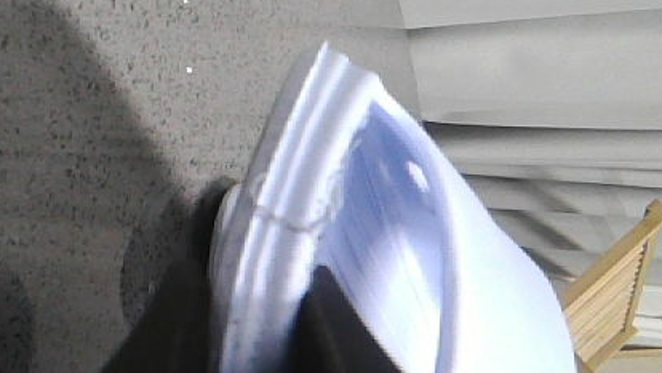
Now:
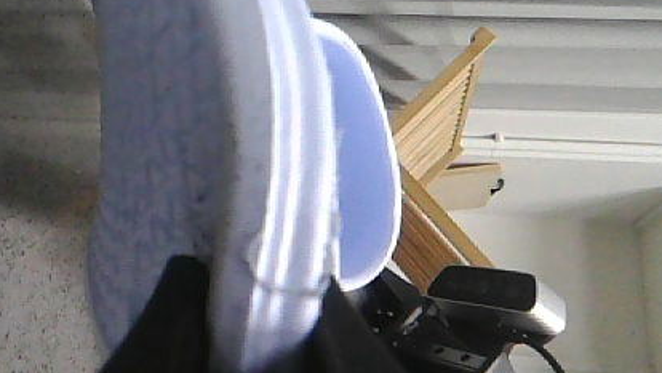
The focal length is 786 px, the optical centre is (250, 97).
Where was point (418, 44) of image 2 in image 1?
[584, 212]
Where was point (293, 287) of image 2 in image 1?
moved
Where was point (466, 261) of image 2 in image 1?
out of view
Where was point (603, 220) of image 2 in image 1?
out of view
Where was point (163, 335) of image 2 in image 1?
on the gripper
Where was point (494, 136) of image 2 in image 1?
out of view
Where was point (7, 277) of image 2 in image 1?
out of view
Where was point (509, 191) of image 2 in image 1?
out of view
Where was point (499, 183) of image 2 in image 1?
out of view
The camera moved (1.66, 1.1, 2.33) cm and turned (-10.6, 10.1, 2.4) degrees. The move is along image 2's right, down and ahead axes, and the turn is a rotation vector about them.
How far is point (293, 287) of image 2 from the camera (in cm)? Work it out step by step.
In image 1: it moved, so can't triangulate
Depth: about 9.2 cm
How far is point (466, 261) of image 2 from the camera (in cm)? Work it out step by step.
In image 1: out of view, so can't triangulate
Depth: about 90.4 cm
